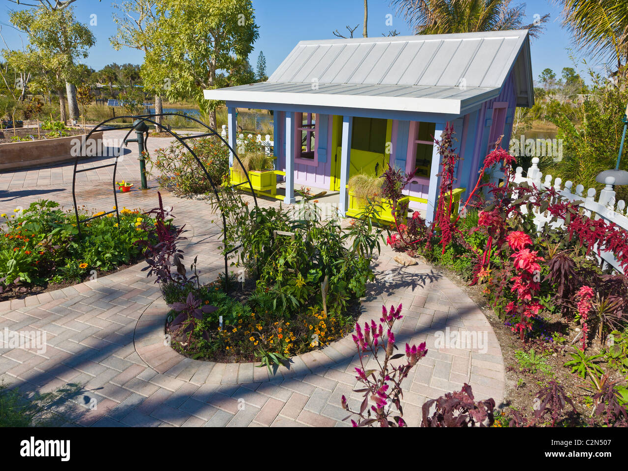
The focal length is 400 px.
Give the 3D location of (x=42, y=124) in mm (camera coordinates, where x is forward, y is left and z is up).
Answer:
(18038, 12192, 4968)

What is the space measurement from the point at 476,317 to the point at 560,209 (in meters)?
1.59

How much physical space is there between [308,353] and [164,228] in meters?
2.05

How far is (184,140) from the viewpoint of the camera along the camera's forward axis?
44.6 ft

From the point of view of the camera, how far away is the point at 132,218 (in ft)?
22.8

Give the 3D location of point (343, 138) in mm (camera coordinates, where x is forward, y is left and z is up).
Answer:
(7990, -581, 1932)

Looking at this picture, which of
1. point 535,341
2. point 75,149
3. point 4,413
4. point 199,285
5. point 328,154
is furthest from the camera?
point 75,149

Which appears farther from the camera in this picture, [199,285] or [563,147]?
[563,147]

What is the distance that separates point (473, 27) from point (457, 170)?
1260 centimetres

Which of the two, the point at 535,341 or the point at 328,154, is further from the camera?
the point at 328,154

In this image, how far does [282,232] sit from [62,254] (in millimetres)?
3438

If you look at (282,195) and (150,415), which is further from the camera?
(282,195)

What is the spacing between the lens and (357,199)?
26.1 ft

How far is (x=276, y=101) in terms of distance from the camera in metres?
8.74

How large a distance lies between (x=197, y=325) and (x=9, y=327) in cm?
223

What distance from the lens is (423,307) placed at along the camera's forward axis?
5181mm

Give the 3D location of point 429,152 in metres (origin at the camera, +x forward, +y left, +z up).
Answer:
(9.12, -2.63, 1.89)

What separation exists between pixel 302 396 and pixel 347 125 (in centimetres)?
578

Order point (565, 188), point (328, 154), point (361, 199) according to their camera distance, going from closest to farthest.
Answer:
point (565, 188), point (361, 199), point (328, 154)

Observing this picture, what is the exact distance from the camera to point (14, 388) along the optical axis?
360 cm

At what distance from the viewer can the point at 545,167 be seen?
36.6 feet

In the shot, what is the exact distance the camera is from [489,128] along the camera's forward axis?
9232 mm

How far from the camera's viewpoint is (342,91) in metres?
8.22
